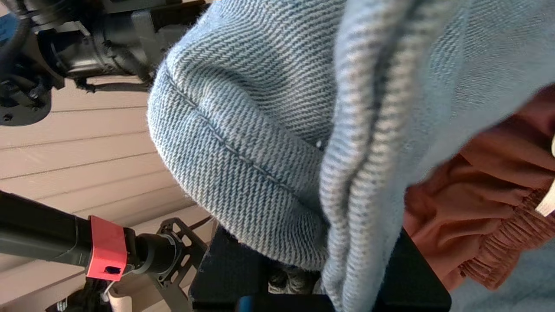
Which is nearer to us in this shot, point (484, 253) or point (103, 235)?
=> Point (484, 253)
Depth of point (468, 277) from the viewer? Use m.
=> 0.287 metres
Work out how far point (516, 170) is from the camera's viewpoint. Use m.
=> 0.252 metres
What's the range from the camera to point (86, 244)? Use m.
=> 0.483 metres
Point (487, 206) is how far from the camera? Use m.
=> 0.259 metres
